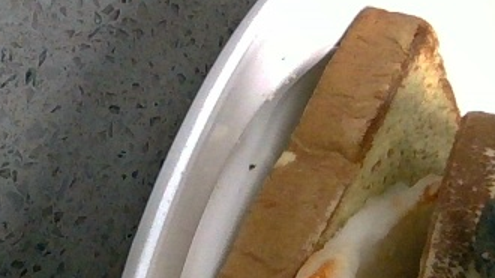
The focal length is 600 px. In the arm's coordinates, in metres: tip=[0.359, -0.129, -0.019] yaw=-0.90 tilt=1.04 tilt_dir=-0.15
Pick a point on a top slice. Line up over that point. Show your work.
Top slice: at (476, 251)
Where the gripper would land: (96, 222)
Error right in the image ≈ 0.028 m
Error up in the image ≈ -0.002 m
Image right, in the arm's axes = (cos(yaw), sin(yaw)) = (cos(-0.90), sin(-0.90)) = (0.622, -0.783)
Image up, in the arm's axes = (-sin(yaw), cos(yaw)) = (0.783, 0.622)
Move = error right × image right + error up × image up = 0.028 × (0.622, -0.783) + (-0.002) × (0.783, 0.622) = (0.016, -0.023) m
Goal = tip + move = (0.359, -0.129) + (0.016, -0.023) = (0.375, -0.152) m
Distance to move = √(0.016² + (-0.023)²) = 0.028 m
Already lined up (within 0.02 m)? 0.028 ≥ 0.02, so no
